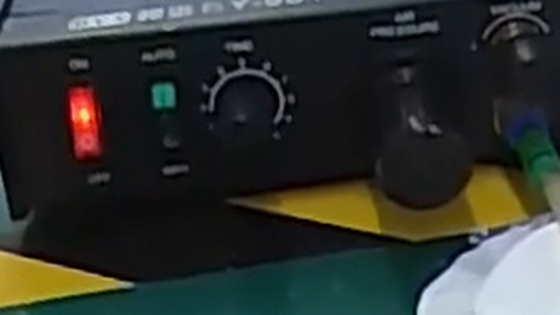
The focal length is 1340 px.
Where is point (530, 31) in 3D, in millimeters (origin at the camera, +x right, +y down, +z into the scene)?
(74, -37, 391)

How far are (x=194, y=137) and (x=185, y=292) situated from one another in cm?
4.6

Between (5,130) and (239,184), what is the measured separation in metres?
0.071

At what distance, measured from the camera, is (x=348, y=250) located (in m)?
0.391

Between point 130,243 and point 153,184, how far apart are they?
0.86 inches

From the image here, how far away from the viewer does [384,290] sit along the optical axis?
1.194ft

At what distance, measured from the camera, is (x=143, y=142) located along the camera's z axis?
39.8 centimetres

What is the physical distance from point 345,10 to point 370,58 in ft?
0.052

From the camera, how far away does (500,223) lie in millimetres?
393

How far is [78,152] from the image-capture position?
39.9 centimetres

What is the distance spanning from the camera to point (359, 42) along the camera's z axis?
39.0 cm

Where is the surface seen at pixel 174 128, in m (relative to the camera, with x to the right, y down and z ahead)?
(-0.031, -0.008, 0.393)

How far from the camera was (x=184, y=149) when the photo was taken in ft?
1.315

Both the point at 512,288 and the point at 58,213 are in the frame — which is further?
the point at 58,213

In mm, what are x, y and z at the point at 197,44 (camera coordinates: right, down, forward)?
(-24, -32, 386)

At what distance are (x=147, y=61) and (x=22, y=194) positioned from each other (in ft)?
0.186

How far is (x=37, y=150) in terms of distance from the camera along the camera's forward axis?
39.9cm

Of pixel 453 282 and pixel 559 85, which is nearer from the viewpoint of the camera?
pixel 453 282

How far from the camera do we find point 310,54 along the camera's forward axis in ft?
1.279

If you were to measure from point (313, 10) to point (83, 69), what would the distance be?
69 mm

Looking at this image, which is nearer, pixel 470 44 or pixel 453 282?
pixel 453 282
